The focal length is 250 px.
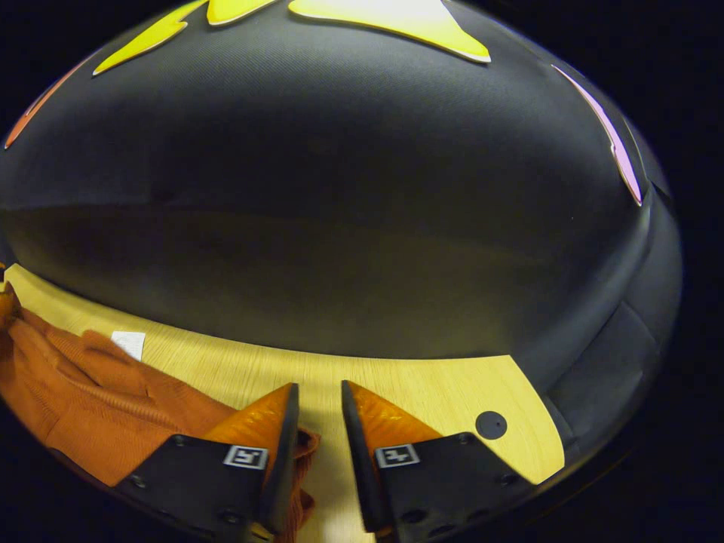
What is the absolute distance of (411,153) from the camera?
13.0 cm

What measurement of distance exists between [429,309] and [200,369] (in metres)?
0.225

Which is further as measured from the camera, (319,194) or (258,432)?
(319,194)

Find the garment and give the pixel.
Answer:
(93, 392)

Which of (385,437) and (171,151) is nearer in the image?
(385,437)

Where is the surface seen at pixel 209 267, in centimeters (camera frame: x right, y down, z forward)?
(-11.6, -0.4, 15.8)

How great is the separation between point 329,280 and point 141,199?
0.164 metres

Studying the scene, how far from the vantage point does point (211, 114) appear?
0.093 meters

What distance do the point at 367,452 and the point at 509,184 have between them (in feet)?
0.674

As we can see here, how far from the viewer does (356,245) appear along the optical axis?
0.166m

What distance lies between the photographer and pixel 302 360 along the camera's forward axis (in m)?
0.225

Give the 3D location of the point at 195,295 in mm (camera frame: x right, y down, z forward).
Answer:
(-143, 23, 173)

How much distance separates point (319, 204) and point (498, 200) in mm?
134

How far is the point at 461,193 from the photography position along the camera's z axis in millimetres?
151

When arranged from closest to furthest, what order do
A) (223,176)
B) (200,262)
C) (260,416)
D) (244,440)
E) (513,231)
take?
(244,440), (260,416), (223,176), (200,262), (513,231)

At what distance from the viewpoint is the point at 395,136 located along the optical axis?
0.122 m

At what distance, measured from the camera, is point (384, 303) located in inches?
8.03

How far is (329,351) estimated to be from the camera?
9.45 inches
